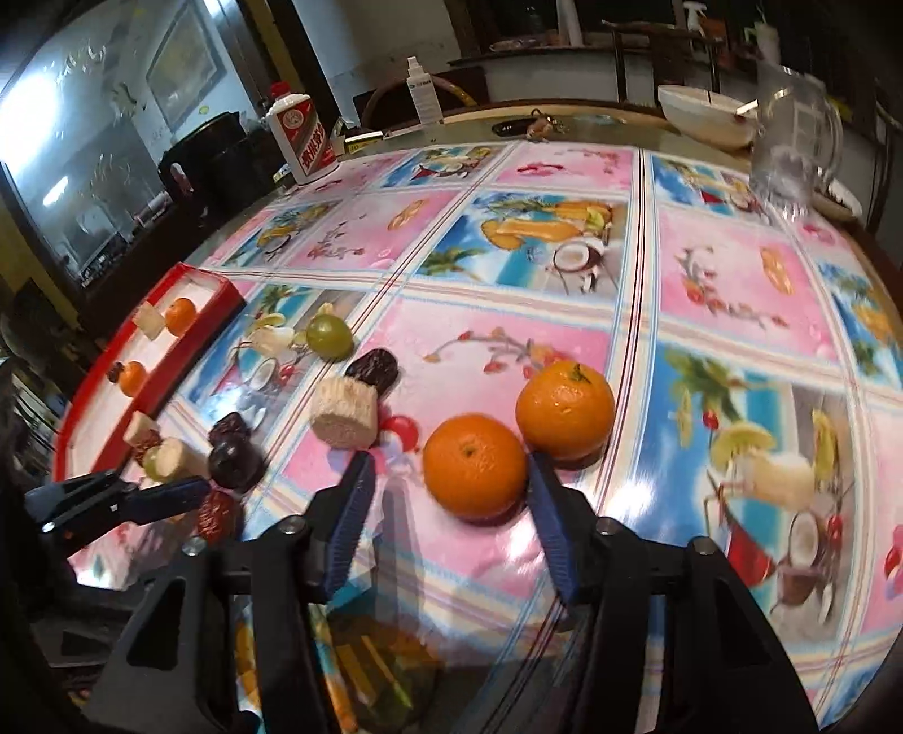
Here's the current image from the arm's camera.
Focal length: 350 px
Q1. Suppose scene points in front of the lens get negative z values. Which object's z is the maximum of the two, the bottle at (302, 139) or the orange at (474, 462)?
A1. the orange

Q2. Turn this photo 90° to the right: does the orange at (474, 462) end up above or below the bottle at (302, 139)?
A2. below

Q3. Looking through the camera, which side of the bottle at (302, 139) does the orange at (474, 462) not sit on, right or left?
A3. left

